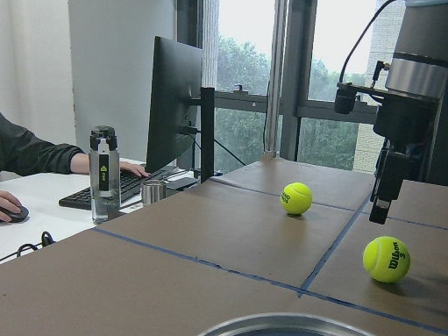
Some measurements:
- Which way would a fan aimed from the tennis ball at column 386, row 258 at the monitor push the air, left or right as seen by the camera?
= left
- If a gradient fades the image to black at its bottom edge, which of the tennis ball or the monitor would be dimmed more?
= the tennis ball
- Adding atmospheric haze in post, where far objects fade toward gray, which of the monitor or the tennis ball would fade more toward gray?
= the monitor
- In standard pixel coordinates, does the monitor have a smaller x-coordinate than the tennis ball?
= yes
